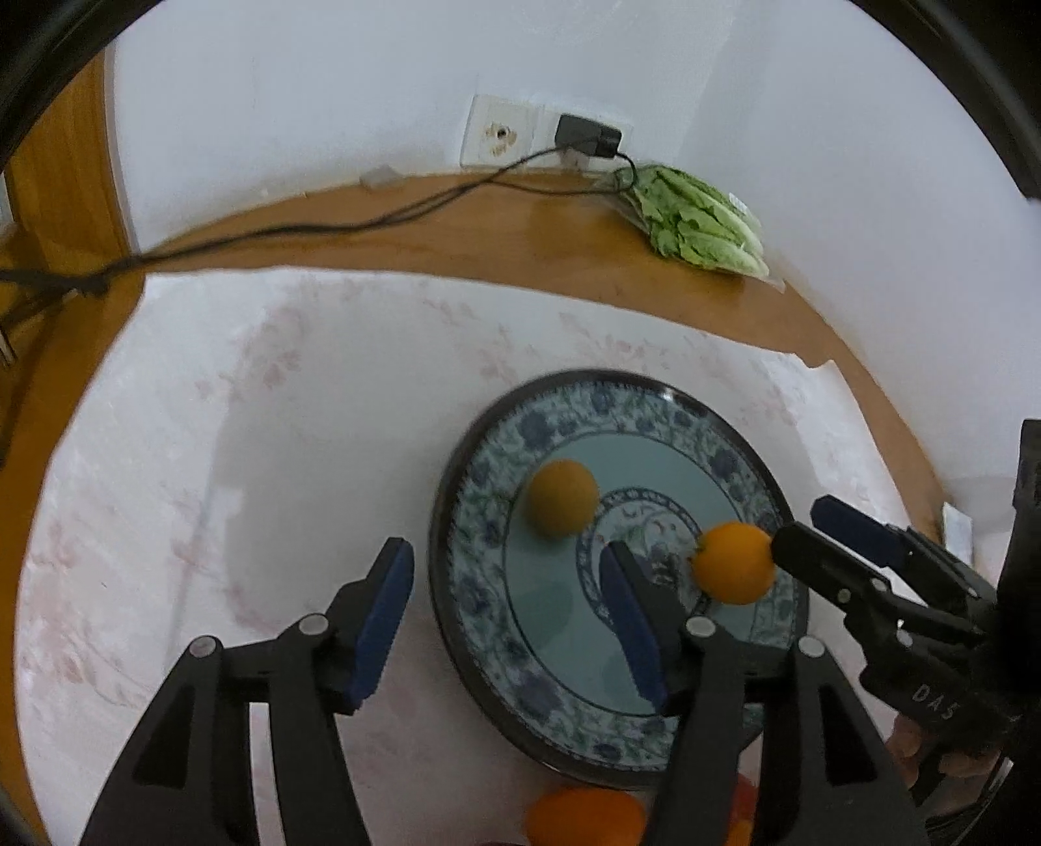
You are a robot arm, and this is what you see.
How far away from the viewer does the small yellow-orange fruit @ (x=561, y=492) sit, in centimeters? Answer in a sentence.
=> From the lens, the small yellow-orange fruit @ (x=561, y=492) is about 13 centimeters away.
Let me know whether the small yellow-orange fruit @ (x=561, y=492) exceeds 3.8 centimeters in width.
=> No.
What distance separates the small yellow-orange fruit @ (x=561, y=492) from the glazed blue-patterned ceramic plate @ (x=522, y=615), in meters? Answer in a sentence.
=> The direct distance between the small yellow-orange fruit @ (x=561, y=492) and the glazed blue-patterned ceramic plate @ (x=522, y=615) works out to 0.04 meters.
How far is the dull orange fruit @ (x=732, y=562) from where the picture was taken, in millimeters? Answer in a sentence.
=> Along the camera's viewing axis, the dull orange fruit @ (x=732, y=562) is 127 millimeters out.
